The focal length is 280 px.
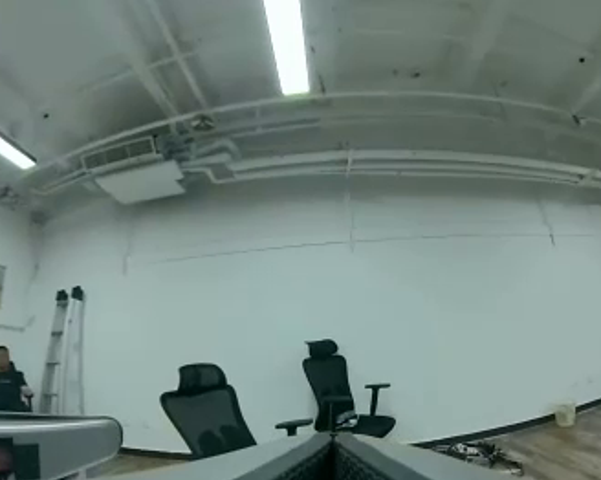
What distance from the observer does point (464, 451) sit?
4.871 ft

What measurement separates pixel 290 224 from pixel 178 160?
1.251 meters

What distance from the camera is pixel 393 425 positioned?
5.587ft

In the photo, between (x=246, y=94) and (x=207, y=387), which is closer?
(x=207, y=387)

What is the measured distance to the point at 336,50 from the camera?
8.010ft

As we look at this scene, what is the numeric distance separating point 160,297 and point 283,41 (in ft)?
8.078

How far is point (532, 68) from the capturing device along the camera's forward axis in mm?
2257

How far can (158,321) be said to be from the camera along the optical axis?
101.85 inches

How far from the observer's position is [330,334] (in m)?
2.392

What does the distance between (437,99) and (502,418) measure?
334.0cm

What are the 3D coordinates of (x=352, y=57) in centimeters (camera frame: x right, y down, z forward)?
(45.7, -179.5, 251.1)

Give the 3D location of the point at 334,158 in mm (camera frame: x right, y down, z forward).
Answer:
(290, -731, 2457)

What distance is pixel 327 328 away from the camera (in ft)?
7.924

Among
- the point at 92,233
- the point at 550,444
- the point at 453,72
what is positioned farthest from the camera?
the point at 92,233

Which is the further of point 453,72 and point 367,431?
point 453,72

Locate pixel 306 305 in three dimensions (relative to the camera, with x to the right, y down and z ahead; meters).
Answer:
(0.054, 0.603, 2.518)

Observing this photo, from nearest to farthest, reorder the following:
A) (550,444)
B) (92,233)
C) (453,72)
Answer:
(550,444) < (453,72) < (92,233)

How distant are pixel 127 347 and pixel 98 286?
0.816m

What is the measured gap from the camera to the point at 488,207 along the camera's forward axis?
2.724m

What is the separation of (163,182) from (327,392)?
8.163 ft

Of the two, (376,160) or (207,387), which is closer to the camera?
(207,387)

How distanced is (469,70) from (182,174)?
3.019 meters

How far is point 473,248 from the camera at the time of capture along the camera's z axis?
2.560 metres
